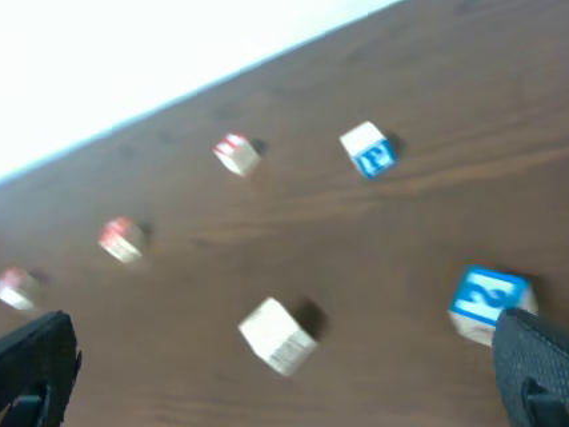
Input: If a hand at the photo's centre reaches for the block seen at (491, 291), does it go left or right?
A: right B: left
Output: A
Input: Which side of the white cube seen at (120, 240) is the midpoint between the white cube seen at (120, 240) and the block seen at (491, 291), right or left?
A: left B: right
Output: B
Input: To stretch a string straight from the camera to one object, which needs the longer string, the white cube seen at (120, 240) or the block seen at (491, 291)?
A: the block B: the white cube
Output: B
Input: If the photo were rotated 360 degrees, which side would the white cube seen at (120, 240) end up on, right or left?
A: right B: left
Output: B
Input: For the white cube seen at (120, 240) and the block seen at (491, 291) to be equally far from the camera by moving only the block seen at (491, 291), should the block seen at (491, 291) go toward the camera or away from the camera?
A: toward the camera B: away from the camera
Output: B
